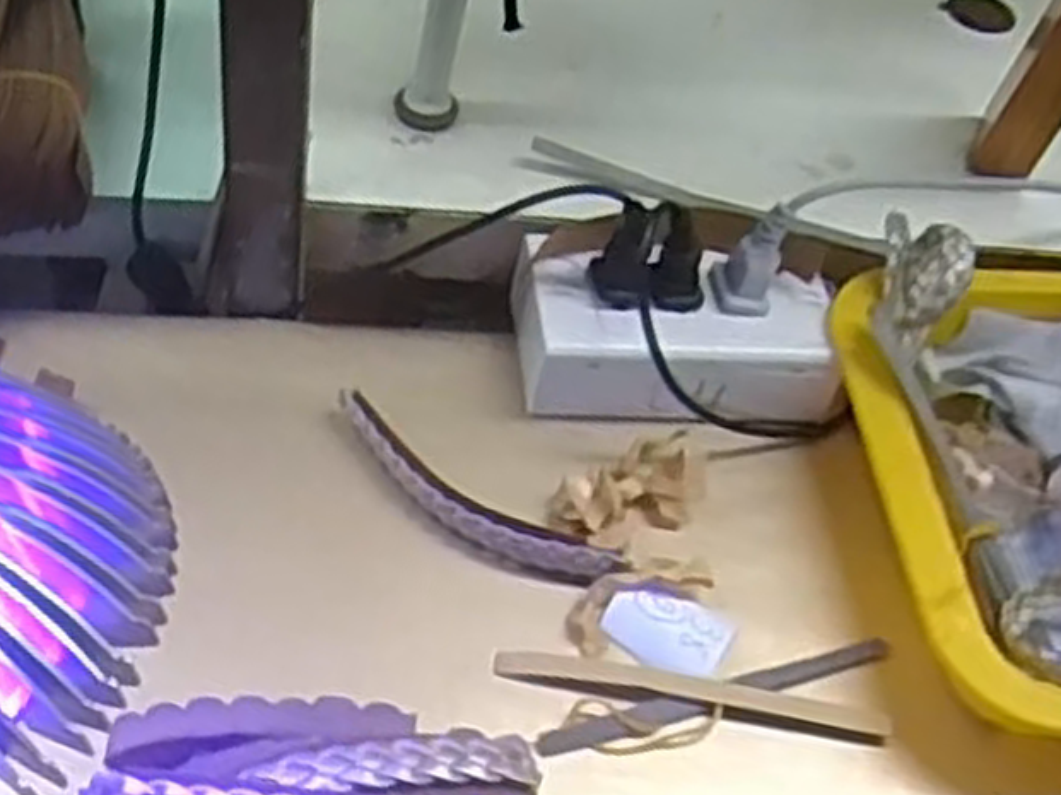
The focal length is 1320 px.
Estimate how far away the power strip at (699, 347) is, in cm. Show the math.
Endpoints: (512, 324), (827, 334)
Actual span ≈ 12.6 cm
Apparent span = √((827 − 512)² + (334 − 324)²) = 315 px
Distance from the camera = focal length × actual span ÷ apparent span = 1320 × 12.6 ÷ 315 = 52.8 cm
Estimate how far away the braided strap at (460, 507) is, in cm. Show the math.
Endpoints: (338, 396), (619, 572)
Actual span ≈ 12.2 cm
Apparent span = √((619 − 338)² + (572 − 396)²) = 332 px
Distance from the camera = focal length × actual span ÷ apparent span = 1320 × 12.2 ÷ 332 = 48.5 cm
